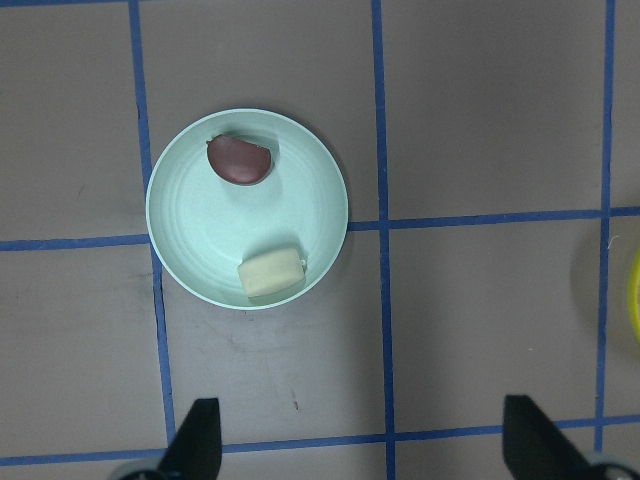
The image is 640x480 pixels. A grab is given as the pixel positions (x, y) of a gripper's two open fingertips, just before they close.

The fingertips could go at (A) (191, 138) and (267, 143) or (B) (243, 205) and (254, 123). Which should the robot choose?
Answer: B

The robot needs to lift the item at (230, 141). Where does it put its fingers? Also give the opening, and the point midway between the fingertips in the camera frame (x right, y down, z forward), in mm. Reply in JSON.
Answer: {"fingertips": [[232, 192], [249, 132]], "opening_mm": 63, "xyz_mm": [-84, -77, 467]}

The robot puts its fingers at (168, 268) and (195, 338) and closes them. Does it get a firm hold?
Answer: No

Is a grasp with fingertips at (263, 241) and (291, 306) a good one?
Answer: Yes

